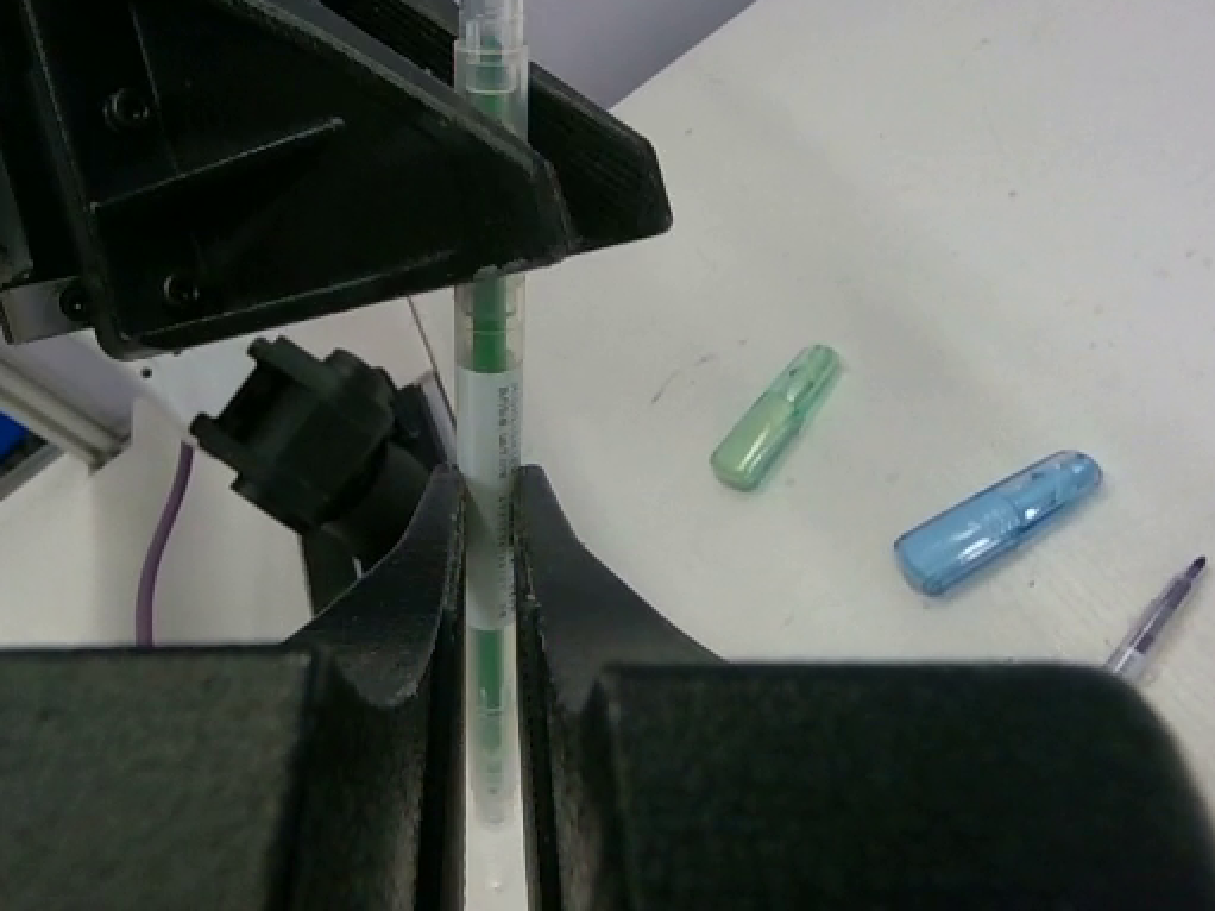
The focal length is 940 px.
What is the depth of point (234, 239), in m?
0.141
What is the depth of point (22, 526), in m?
0.786
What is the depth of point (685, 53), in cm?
74.1
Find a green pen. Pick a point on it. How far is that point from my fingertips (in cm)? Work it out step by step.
Where the fingertips would meet: at (495, 467), depth: about 14.9 cm
Green pen: at (773, 422), depth: about 45.6 cm
Forward = object depth - fingertip depth = 45.6 - 14.9 = 30.7 cm
Right of the fingertips: about 13.3 cm
Down from the fingertips: about 1.5 cm
Straight-line distance = sqrt(forward^2 + right^2 + down^2) = sqrt(30.7^2 + 13.3^2 + 1.5^2) = 33.5 cm
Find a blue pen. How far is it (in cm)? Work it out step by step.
Position in the image: (947, 548)
Edges: (903, 575), (1097, 464)
Apparent span = sqrt((1097 - 903)^2 + (575 - 464)^2) = 224 px
Actual span: about 8.7 cm
Distance from the camera = focal length * actual span / apparent span = 940 * 8.7 / 224 = 36.5 cm
